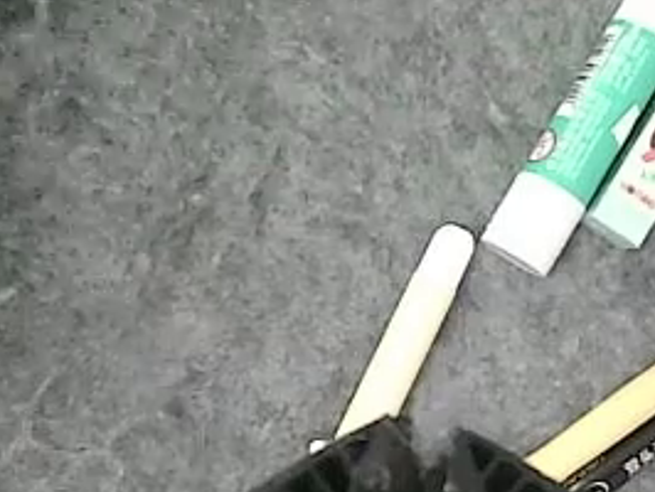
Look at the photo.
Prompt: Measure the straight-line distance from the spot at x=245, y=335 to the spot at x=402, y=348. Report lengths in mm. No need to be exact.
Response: Approx. 39mm.

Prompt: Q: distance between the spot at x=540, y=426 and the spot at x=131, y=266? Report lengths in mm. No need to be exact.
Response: Approx. 113mm.

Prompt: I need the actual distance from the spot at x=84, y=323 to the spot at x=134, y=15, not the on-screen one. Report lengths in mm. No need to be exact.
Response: Approx. 75mm.

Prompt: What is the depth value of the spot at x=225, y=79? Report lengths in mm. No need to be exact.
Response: Approx. 283mm.

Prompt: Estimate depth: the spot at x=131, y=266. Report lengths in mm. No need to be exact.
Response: Approx. 279mm.

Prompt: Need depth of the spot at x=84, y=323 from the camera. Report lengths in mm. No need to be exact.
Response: Approx. 278mm.

